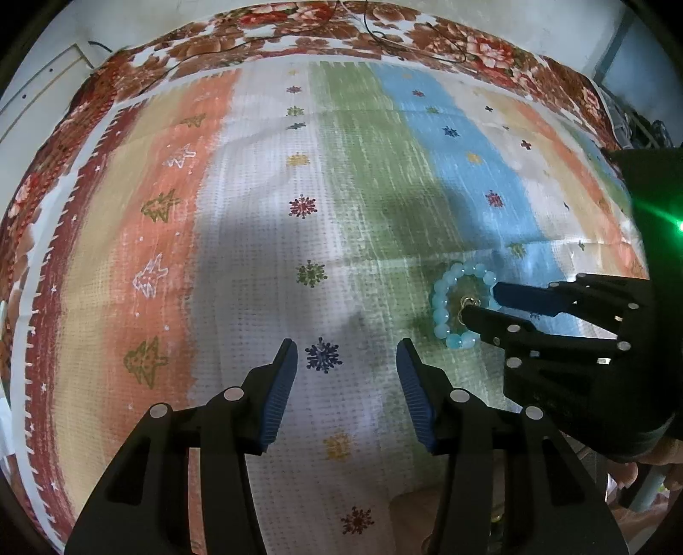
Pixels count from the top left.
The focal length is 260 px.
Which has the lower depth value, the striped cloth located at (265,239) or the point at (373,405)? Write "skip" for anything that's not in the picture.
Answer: point at (373,405)
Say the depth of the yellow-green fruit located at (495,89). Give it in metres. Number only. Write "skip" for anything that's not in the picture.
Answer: skip
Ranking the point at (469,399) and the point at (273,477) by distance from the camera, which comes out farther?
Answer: point at (273,477)
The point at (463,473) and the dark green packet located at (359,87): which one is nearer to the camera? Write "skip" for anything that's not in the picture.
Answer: skip
